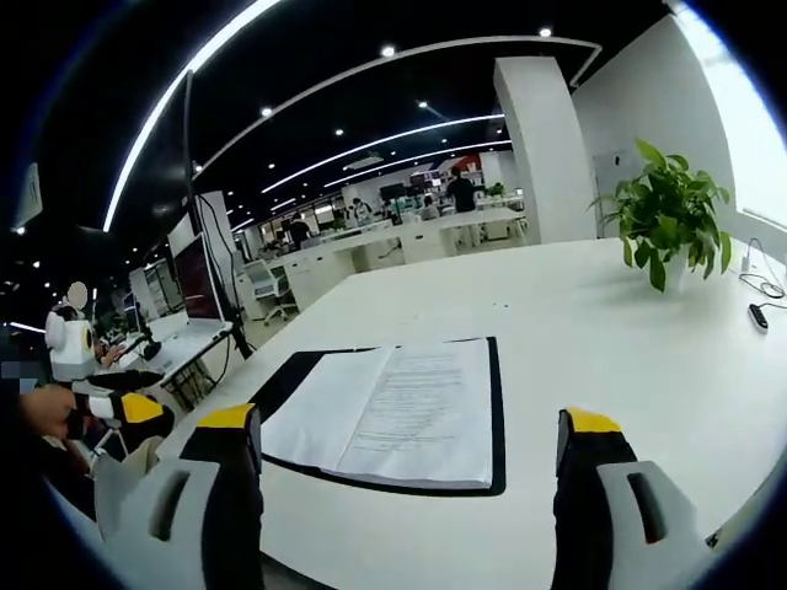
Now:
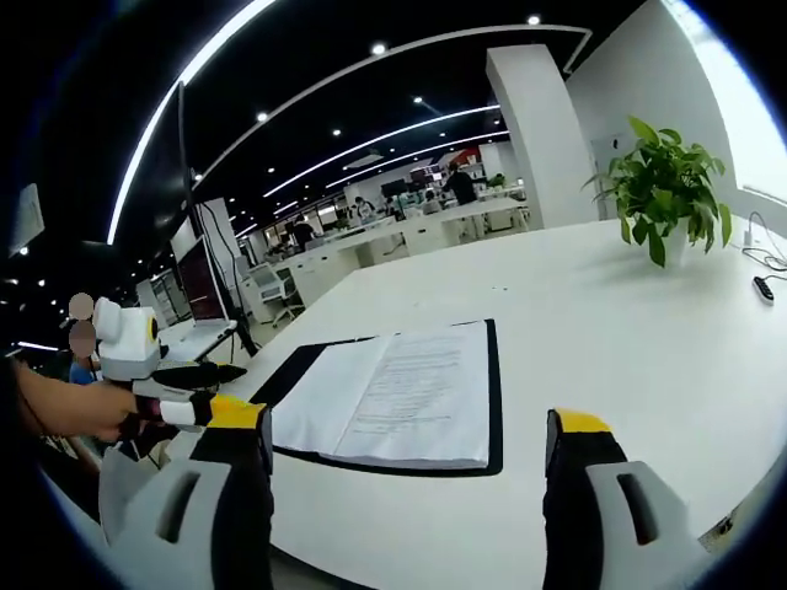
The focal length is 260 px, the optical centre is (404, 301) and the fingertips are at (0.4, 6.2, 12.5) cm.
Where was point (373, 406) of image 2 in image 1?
[374, 422]
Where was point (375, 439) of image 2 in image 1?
[378, 457]
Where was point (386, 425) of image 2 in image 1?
[389, 443]
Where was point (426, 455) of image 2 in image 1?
[430, 475]
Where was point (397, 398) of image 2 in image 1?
[400, 416]
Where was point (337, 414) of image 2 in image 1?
[337, 429]
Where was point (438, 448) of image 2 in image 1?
[442, 468]
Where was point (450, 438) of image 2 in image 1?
[455, 459]
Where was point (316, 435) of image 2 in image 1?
[317, 450]
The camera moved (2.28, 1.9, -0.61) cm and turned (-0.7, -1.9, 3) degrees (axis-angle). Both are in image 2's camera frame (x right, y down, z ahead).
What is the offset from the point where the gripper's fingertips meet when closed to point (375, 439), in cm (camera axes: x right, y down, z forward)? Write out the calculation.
In image 1: (378, 457)
Lens distortion: significant, but it mostly cancels in the depth
With the camera's turn undone = (378, 457) rotated by (0.7, 1.9, -3) degrees = (395, 453)
Disparity in x = 395 - 375 = 20 px
Pixels from centre = 395 - 404 = -9 px
Depth = (focal length * move right - pixels from centre * move ahead) / disparity = (260 * 2.28 - (-9) * (-0.61)) / 20 = (592.8 - 5.49) / 20 = 587.31 / 20 = 29.4 cm
Right of the camera ≈ -3.6 cm
Down from the camera ≈ 17.4 cm
Offset = (right, down, depth) - fingertips = (-3.6, 17.4, 29.4) - (0.4, 6.2, 12.5) = (-4.0, 11.2, 16.9) cm
Between the fingers? no
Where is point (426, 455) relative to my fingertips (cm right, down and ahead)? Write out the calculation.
In image 1: (430, 475)
Lens distortion: too large to triangulate
Estimated depth ≈ 24.1 cm
Right of the camera ≈ 2.4 cm
Down from the camera ≈ 16.3 cm
Offset = (right, down, depth) - fingertips = (2.4, 16.3, 24.1) - (0.4, 6.2, 12.5) = (2.0, 10.1, 11.6) cm
Between the fingers? no
